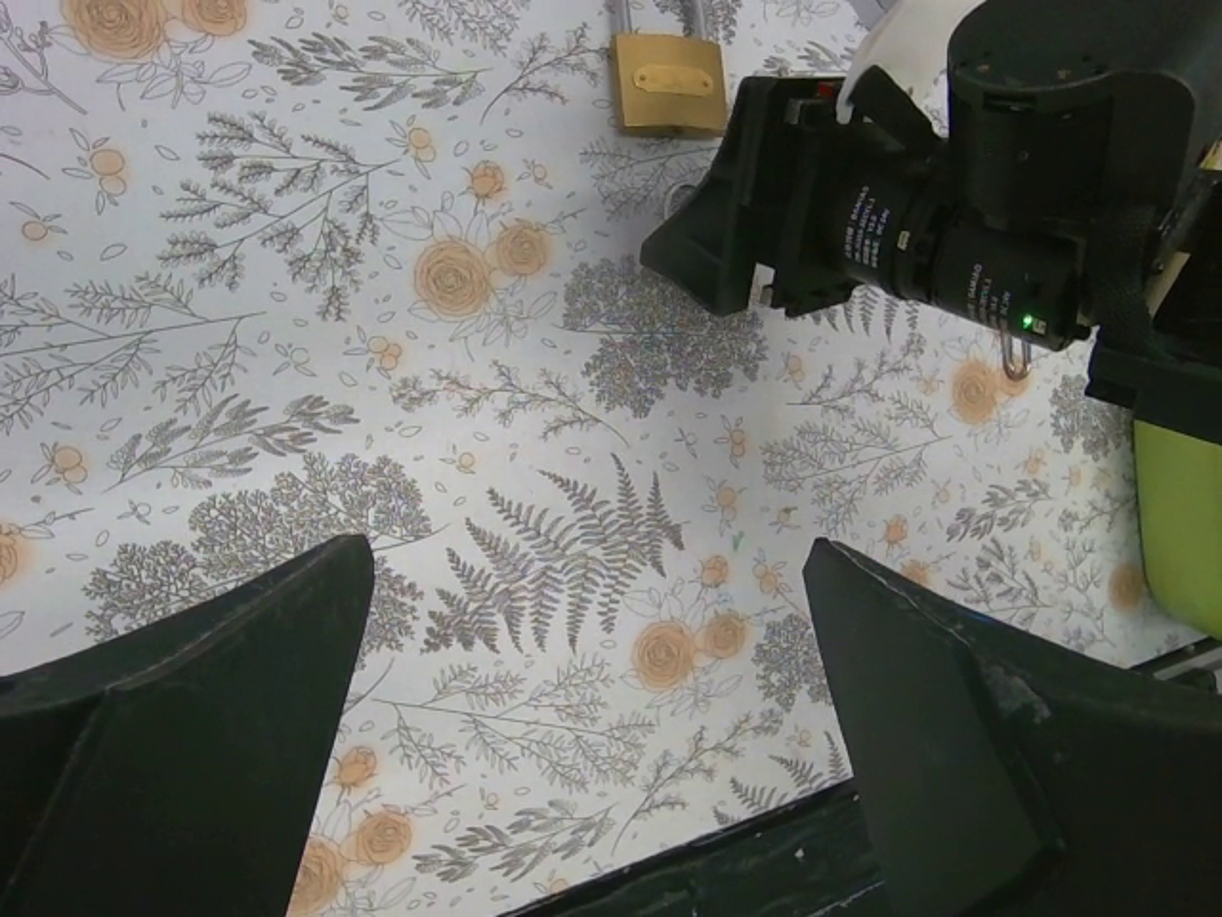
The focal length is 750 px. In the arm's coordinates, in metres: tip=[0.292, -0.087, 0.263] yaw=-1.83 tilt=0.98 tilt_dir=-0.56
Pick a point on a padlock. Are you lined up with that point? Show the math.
Padlock: at (669, 75)
Spot straight below the gripper: (398, 517)
Gap right in the picture ≈ 0.137 m
Gap up in the picture ≈ 0.241 m
Picture right, in the arm's axes = (cos(yaw), sin(yaw)) = (cos(-1.83), sin(-1.83)) = (-0.256, -0.967)
Picture up, in the arm's axes = (-sin(yaw), cos(yaw)) = (0.967, -0.256)
Move = gap right × picture right + gap up × picture up = 0.137 × (-0.256, -0.967) + 0.241 × (0.967, -0.256) = (0.198, -0.194) m
New position = tip + move = (0.292, -0.087) + (0.198, -0.194) = (0.490, -0.281) m
Length of the move = √(0.198² + (-0.194)²) = 0.277 m
Lined up (within 0.02 m)? 0.277 ≥ 0.02, so no
